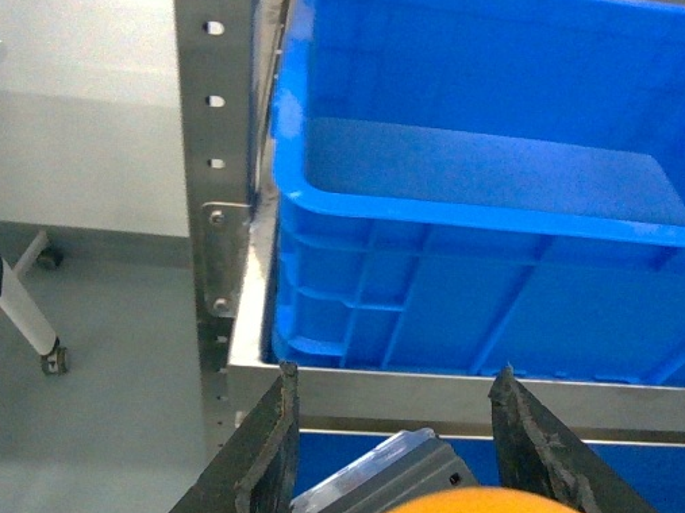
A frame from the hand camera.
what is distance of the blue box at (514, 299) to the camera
about 30.8 centimeters
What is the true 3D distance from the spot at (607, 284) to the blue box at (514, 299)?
about 5.1 centimeters
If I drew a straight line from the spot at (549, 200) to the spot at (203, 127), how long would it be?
about 33.7 centimeters
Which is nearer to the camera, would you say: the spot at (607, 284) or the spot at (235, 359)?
the spot at (607, 284)
